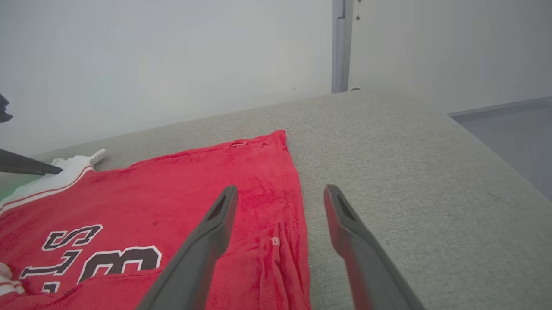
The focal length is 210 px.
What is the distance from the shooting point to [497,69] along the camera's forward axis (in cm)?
60.9

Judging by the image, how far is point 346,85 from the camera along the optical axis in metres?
0.595

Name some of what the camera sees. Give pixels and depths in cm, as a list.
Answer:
- pale wall (172,51): 49.0 cm

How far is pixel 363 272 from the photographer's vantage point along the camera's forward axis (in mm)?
64

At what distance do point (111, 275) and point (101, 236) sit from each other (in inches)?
2.23

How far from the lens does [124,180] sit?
27.8 cm

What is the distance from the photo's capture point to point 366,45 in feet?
1.768

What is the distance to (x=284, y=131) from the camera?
0.968 ft

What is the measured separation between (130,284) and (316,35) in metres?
0.567

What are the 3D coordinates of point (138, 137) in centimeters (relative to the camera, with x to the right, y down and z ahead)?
(-25.4, -2.9, 39.1)

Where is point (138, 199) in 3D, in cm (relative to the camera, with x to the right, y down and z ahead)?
(-16.3, 5.5, 25.0)

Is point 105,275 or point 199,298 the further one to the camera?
point 105,275

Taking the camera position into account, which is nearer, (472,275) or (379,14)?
(472,275)

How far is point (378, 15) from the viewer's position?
0.497 meters

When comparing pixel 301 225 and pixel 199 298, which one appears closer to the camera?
pixel 199 298

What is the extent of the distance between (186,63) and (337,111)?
388 mm

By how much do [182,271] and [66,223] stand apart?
0.287 m

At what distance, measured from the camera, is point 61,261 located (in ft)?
0.660
